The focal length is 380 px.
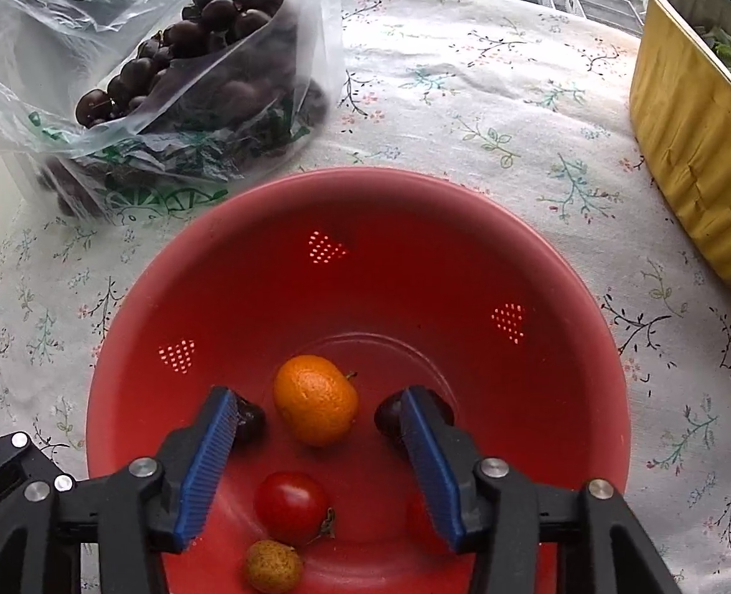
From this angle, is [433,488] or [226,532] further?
[226,532]

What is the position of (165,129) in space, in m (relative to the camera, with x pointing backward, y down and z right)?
(-0.178, -0.096, -0.109)

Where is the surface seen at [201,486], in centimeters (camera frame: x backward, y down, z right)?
(-7.5, 4.5, -3.7)

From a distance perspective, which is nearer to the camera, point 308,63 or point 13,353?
point 308,63

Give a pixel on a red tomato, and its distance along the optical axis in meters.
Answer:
(291, 507), 0.130 meters

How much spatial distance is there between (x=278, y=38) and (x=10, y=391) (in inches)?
12.40

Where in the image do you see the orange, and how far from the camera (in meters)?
[316, 400], 0.139 meters

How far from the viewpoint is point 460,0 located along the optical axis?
0.781 ft

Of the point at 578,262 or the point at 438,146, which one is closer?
the point at 578,262

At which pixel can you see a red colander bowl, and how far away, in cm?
(441, 240), 13.7 cm

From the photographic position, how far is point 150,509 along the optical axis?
0.061 meters

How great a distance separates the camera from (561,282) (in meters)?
0.113

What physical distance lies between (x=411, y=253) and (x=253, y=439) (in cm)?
10.4

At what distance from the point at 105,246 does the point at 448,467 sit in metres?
0.251

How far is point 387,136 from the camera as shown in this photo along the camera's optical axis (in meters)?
0.206

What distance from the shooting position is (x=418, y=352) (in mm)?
164

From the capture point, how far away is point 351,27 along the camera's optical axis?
0.809 ft

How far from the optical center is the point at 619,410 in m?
0.096

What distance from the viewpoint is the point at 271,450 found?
0.161 metres

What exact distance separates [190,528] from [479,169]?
0.652ft

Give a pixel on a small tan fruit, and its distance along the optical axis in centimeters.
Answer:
[274,568], 11.7 centimeters
